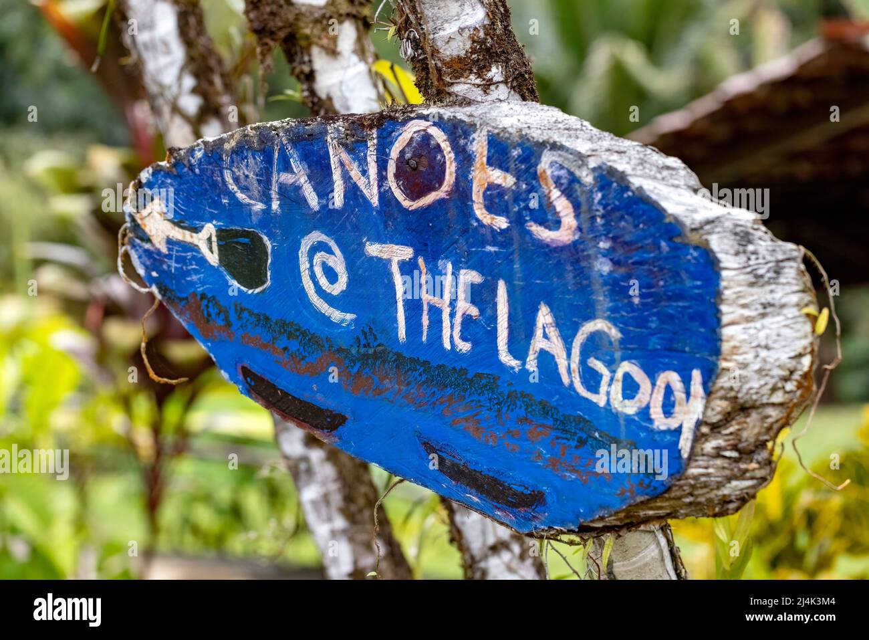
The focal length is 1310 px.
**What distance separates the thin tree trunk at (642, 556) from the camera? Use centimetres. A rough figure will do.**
104 cm

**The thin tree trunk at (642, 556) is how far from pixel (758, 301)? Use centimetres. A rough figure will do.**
28 cm

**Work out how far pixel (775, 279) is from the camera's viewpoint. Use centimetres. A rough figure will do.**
86 cm

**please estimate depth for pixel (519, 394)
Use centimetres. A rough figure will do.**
95 cm

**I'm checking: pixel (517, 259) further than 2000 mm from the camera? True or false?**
False

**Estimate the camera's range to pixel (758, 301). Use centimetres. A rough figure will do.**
85 cm

